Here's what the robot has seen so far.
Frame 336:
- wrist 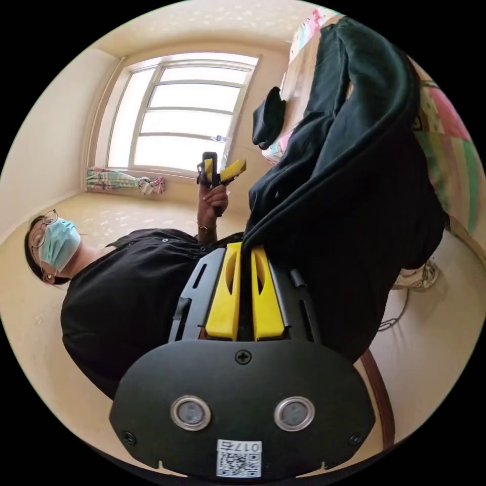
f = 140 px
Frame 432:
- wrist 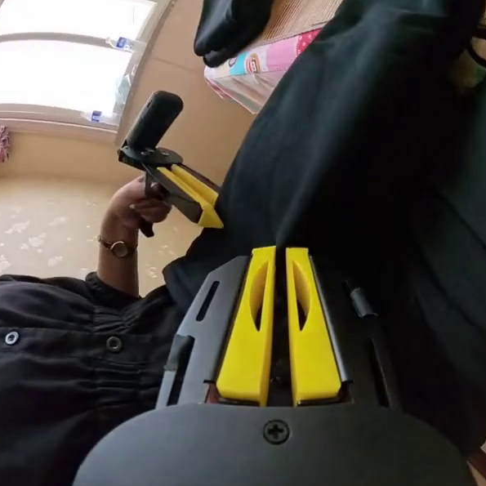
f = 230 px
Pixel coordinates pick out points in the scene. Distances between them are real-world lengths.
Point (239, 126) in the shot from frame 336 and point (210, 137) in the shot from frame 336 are 39 centimeters apart.
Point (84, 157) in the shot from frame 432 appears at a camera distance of 113 centimeters.
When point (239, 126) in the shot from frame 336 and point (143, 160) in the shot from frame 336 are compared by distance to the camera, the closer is point (239, 126) in the shot from frame 336.
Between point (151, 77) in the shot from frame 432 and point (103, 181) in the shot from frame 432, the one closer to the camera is point (151, 77) in the shot from frame 432.
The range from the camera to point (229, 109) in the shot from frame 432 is 129 centimeters.
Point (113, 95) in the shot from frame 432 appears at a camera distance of 111 centimeters.
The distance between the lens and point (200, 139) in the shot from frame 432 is 135 centimeters.
